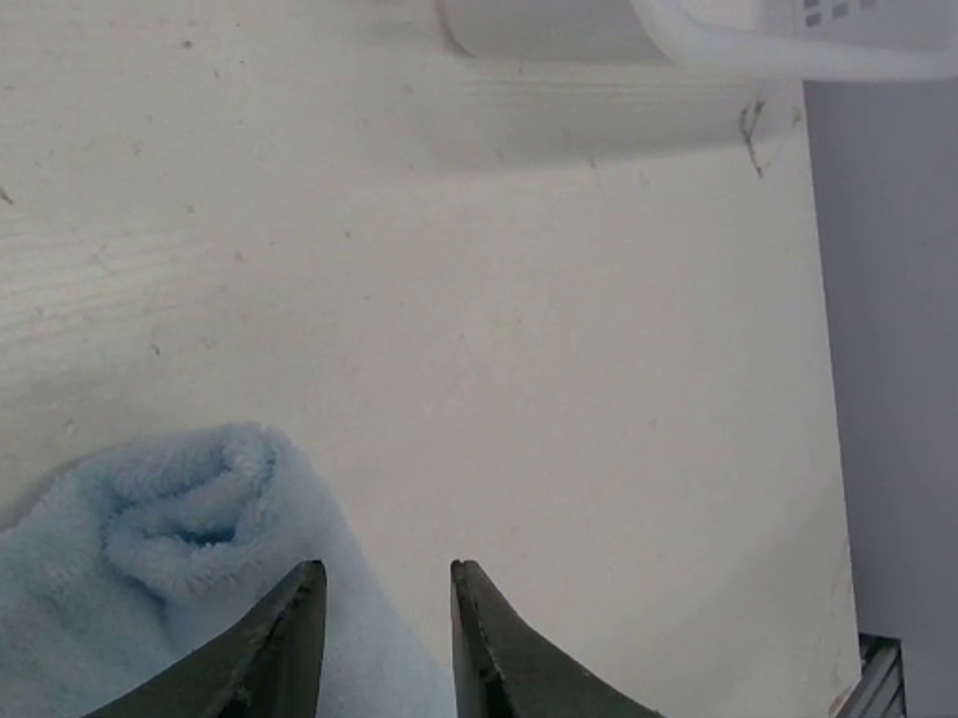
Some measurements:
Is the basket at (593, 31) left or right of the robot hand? Right.
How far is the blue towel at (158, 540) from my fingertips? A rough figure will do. About 70 millimetres.
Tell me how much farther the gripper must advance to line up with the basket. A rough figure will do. About 170 millimetres.
